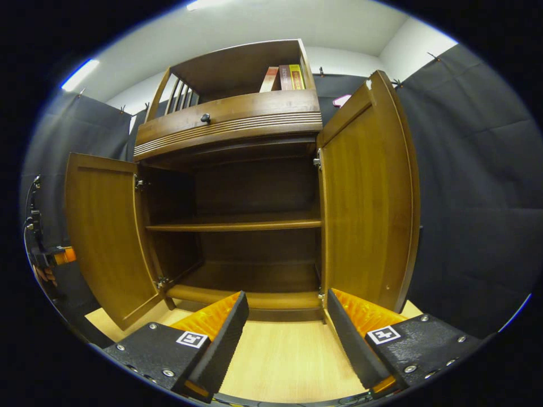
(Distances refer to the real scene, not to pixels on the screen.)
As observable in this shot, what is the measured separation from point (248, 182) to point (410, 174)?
75.2cm

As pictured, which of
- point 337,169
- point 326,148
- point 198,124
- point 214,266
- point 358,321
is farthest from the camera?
point 214,266

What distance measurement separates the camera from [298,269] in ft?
2.419

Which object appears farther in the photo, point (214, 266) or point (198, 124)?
point (214, 266)

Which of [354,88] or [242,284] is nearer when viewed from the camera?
[242,284]

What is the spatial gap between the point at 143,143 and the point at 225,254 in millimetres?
685

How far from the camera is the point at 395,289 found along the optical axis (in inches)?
4.95

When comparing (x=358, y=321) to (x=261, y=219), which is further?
(x=261, y=219)

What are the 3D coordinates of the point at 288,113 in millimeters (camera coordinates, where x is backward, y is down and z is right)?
(-384, -244, 37)

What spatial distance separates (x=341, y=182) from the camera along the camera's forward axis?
27.6cm

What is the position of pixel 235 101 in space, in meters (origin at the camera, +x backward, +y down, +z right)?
(-0.406, -0.308, -0.100)

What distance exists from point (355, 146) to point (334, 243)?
0.210 metres

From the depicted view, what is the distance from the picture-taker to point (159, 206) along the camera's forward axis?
58.1 cm

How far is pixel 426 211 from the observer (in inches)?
31.13

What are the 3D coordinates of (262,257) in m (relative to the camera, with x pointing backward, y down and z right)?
(-0.842, 0.296, -0.044)

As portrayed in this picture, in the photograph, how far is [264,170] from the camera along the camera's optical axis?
2.663 feet

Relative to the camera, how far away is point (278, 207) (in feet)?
2.664

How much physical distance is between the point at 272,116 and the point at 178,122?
0.277 meters

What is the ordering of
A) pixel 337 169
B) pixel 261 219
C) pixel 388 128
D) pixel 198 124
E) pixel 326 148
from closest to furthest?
1. pixel 388 128
2. pixel 337 169
3. pixel 326 148
4. pixel 198 124
5. pixel 261 219

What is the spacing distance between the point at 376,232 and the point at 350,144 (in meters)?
0.139

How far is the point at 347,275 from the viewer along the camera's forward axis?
0.258 meters

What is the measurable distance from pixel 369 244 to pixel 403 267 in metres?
0.070

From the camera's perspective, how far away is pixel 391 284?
133 millimetres
